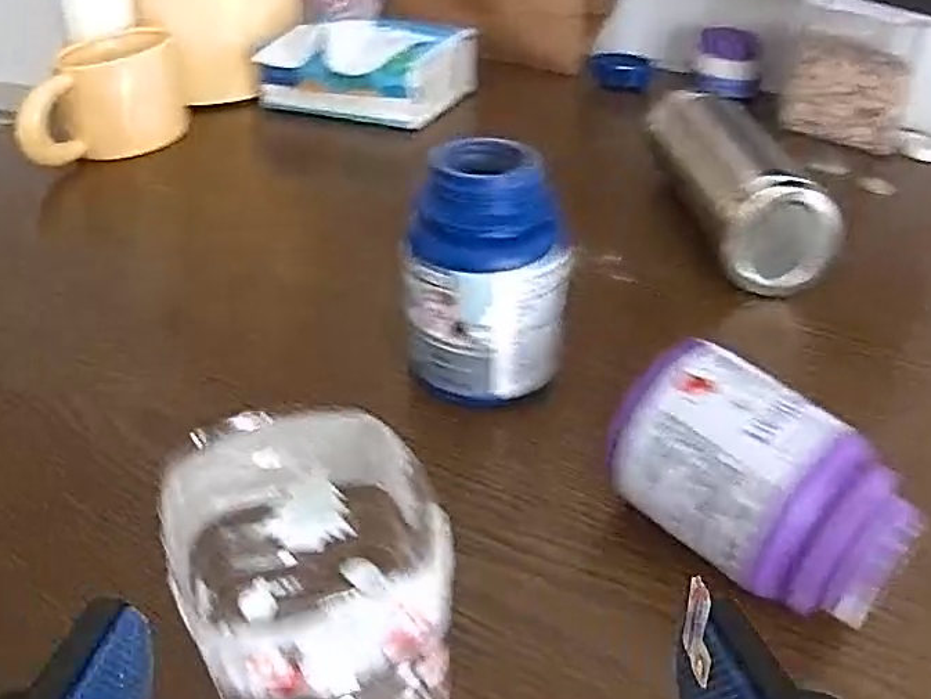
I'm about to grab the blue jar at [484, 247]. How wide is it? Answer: Approx. 6.4 centimeters.
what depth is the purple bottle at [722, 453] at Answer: Approx. 24.6 centimeters.
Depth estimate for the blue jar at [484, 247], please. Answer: Approx. 30.9 centimeters.
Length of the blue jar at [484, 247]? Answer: Approx. 10.6 centimeters.
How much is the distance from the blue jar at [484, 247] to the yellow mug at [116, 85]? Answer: Approx. 36.5 centimeters.
